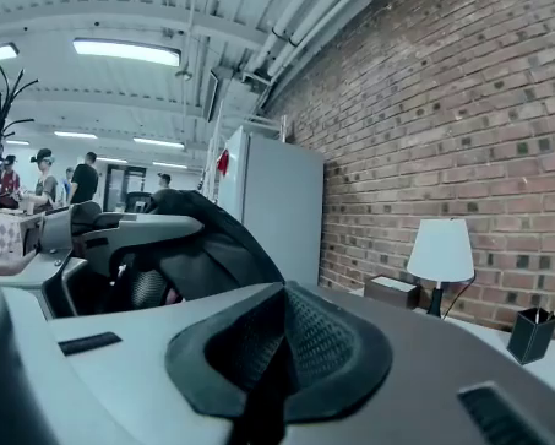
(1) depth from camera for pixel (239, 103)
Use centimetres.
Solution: About 214 cm from the camera.
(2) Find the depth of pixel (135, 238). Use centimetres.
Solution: That's 14 cm.
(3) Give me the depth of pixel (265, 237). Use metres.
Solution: Around 0.94 m.
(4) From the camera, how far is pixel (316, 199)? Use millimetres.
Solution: 1080 mm or so.
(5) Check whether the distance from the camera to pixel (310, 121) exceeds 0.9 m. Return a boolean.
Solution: true
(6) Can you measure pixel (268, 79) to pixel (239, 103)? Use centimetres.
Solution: About 68 cm.
